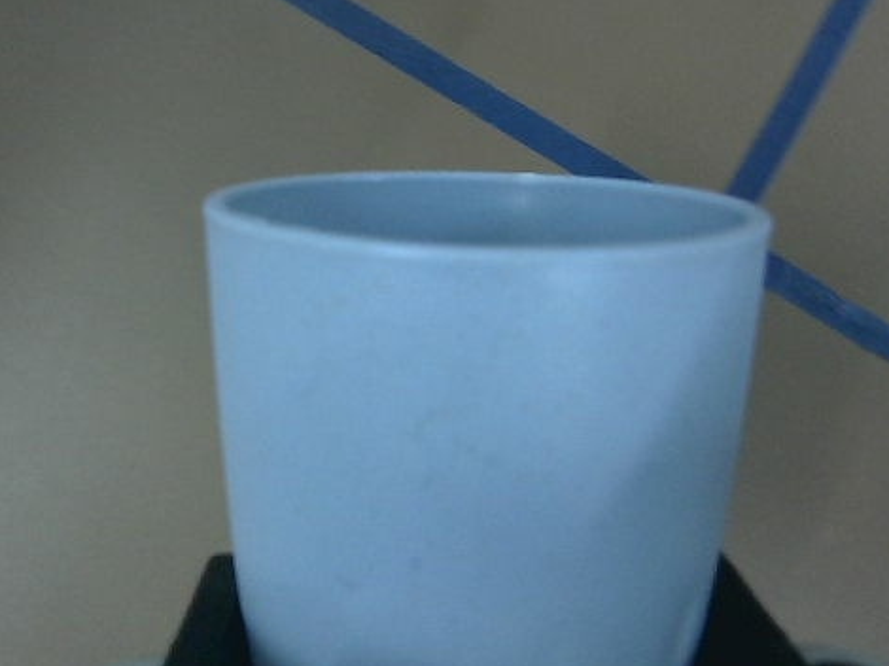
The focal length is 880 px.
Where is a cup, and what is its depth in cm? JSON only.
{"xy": [481, 373], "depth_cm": 11.3}
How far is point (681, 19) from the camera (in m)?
0.257
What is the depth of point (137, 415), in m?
0.253
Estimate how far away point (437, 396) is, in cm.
11.5
